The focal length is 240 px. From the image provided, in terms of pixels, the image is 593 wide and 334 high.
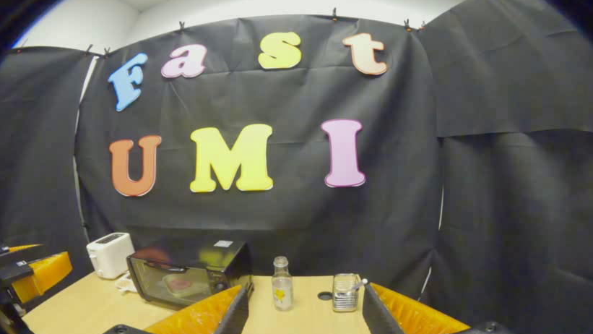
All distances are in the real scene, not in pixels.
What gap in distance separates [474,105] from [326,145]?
2.028 ft

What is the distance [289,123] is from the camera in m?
0.94

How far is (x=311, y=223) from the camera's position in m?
0.89

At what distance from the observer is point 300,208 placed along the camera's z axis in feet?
2.94

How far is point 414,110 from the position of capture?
0.90m

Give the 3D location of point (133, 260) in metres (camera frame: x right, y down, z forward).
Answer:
(-0.496, 0.292, 0.510)

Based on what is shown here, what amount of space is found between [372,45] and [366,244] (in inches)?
42.29

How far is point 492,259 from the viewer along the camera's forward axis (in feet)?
1.57

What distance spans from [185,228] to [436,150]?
44.85 inches

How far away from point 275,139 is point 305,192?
10.67 inches

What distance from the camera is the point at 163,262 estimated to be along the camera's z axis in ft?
1.68

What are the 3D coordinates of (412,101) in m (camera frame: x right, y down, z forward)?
(0.503, -0.348, 0.903)

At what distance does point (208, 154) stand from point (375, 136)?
690 mm

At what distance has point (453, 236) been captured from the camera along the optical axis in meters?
0.71

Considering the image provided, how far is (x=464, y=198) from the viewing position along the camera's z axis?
0.68 m

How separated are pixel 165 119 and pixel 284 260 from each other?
863 millimetres

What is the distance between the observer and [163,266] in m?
0.50

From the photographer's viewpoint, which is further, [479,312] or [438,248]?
[438,248]

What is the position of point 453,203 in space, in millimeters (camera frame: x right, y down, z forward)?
(617, 138, 745)

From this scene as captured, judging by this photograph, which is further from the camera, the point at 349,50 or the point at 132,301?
the point at 349,50

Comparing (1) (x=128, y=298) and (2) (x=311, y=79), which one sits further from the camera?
(2) (x=311, y=79)
